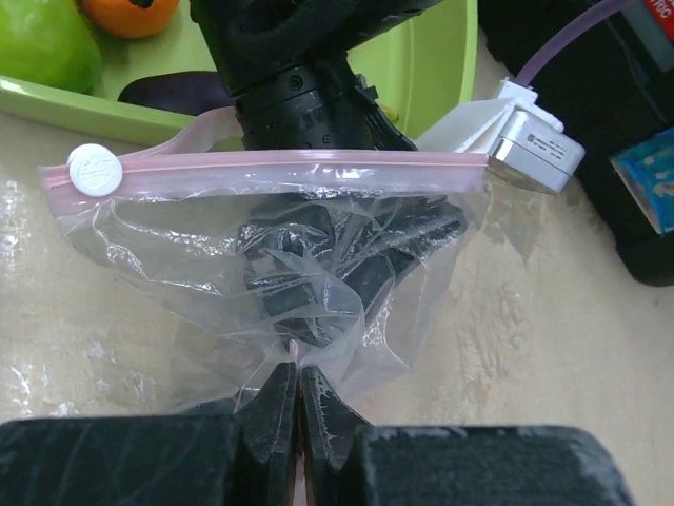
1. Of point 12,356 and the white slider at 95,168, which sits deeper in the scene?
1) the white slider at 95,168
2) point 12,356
2)
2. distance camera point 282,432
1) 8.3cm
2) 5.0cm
1)
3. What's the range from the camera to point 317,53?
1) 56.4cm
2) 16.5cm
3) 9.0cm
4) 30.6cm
2)
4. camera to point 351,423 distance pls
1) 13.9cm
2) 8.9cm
2)
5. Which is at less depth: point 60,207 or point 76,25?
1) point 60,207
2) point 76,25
1)
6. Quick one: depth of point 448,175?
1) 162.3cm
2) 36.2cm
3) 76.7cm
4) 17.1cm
4)
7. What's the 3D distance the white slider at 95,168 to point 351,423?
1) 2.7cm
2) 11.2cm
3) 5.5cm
2)
